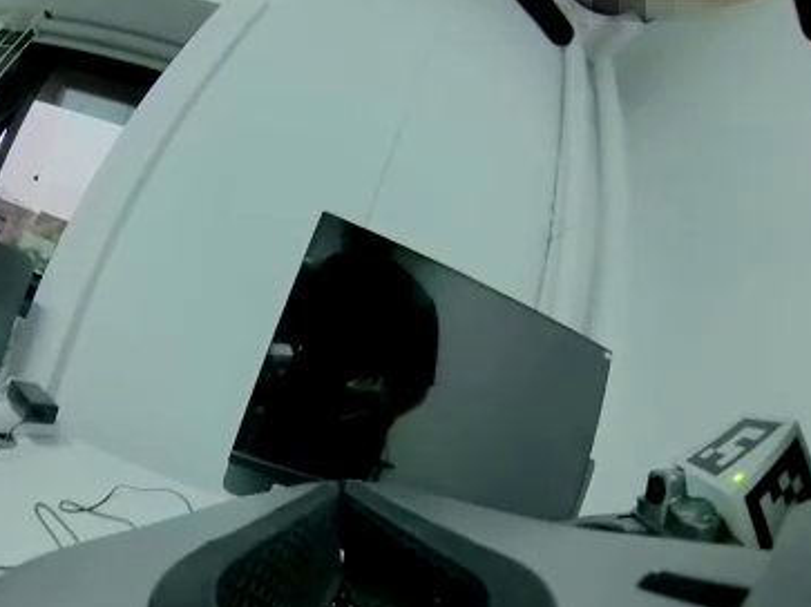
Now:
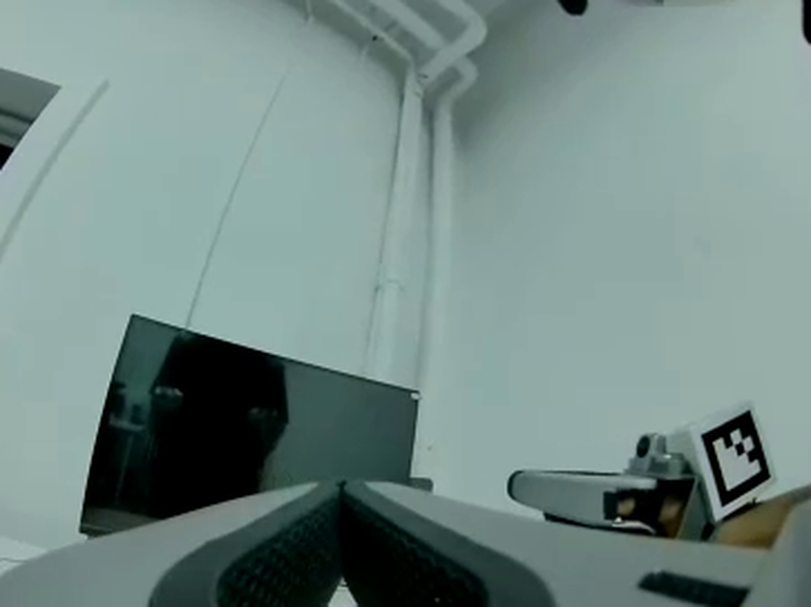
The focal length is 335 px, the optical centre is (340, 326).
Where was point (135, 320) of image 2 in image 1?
[327, 218]
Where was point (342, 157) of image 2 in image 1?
[510, 97]
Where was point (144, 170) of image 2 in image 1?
[311, 88]
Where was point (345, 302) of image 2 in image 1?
[516, 249]
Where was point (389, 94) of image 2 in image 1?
[550, 41]
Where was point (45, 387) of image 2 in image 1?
[196, 299]
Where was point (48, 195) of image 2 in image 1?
[209, 105]
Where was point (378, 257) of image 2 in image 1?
[549, 207]
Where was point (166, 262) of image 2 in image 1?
[336, 181]
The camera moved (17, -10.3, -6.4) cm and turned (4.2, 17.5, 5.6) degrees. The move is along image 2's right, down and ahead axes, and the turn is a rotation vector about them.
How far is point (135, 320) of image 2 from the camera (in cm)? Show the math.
Match in image 1: (327, 218)
Lens distortion: too large to triangulate
Estimated depth ≈ 51.3 cm
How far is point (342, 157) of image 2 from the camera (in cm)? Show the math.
Match in image 1: (510, 97)
Lens distortion: too large to triangulate
Estimated depth ≈ 114.6 cm
